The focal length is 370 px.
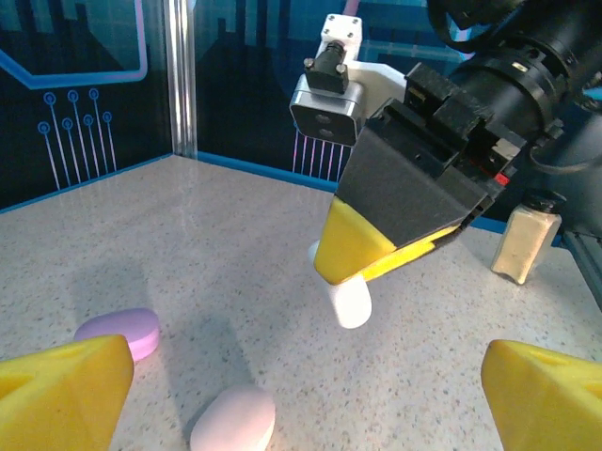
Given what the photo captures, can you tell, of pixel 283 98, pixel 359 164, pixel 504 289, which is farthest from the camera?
pixel 283 98

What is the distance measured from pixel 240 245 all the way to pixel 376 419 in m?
0.256

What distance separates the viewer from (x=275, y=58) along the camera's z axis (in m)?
0.656

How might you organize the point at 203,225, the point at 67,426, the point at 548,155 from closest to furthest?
the point at 67,426, the point at 203,225, the point at 548,155

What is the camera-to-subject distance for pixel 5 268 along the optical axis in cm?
36.8

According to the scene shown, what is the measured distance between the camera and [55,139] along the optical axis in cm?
54.8

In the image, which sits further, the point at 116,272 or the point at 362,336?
the point at 116,272

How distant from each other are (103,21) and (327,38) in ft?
1.747

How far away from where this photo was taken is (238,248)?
17.46 inches

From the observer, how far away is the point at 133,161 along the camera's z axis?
694mm

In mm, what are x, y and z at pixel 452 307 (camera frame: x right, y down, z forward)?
(158, 86, 378)

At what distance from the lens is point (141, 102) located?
2.223 feet

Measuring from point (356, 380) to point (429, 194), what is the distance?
7.47 inches

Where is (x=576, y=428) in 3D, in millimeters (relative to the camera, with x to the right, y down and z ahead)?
(46, 34, 61)

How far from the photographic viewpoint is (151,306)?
0.339 m

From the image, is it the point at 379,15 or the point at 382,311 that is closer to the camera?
the point at 382,311

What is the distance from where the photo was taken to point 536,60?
17.9 centimetres

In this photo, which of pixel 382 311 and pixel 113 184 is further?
pixel 113 184

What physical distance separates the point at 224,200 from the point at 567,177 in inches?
20.55

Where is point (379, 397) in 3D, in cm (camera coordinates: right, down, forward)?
(5.9, 13.0, 27.3)

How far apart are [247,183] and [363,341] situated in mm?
383

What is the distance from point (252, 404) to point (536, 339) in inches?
11.04

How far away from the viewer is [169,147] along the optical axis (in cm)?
77.4
